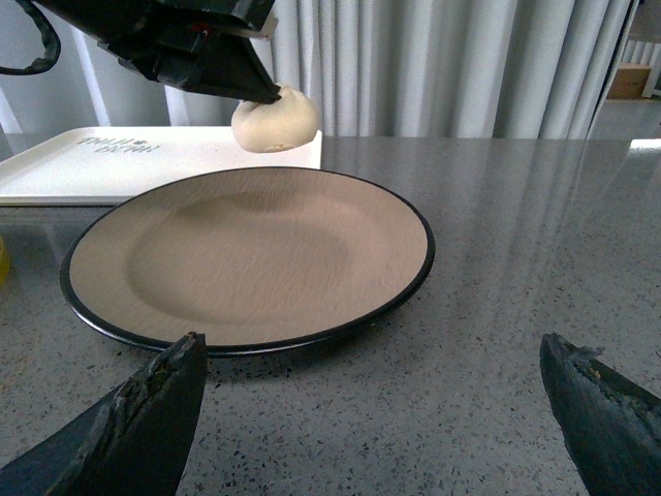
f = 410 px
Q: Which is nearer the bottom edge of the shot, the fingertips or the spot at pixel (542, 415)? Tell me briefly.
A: The spot at pixel (542, 415) is nearer the bottom of the shot than the fingertips.
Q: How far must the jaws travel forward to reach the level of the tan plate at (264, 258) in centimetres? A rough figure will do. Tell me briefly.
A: Around 18 centimetres to go.
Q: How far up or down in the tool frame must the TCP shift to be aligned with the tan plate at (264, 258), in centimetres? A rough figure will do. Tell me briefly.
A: It's 8 centimetres down.
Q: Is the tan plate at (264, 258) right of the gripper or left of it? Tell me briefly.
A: Easy: left.
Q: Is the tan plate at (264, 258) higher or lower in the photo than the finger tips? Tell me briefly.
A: In the photo, the tan plate at (264, 258) appears higher than the finger tips.
